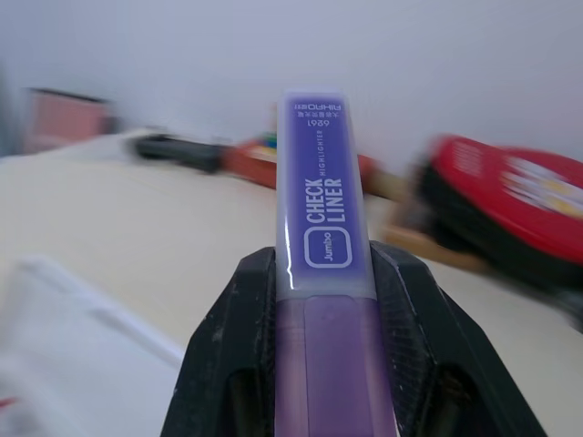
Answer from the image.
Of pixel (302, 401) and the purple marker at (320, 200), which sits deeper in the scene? purple marker at (320, 200)
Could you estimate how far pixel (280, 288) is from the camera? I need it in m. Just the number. 0.09
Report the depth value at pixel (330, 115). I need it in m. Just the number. 0.12
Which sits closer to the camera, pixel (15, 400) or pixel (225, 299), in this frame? pixel (225, 299)
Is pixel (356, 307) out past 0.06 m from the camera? yes
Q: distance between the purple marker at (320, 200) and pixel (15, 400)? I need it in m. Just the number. 0.27
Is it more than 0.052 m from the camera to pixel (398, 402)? yes
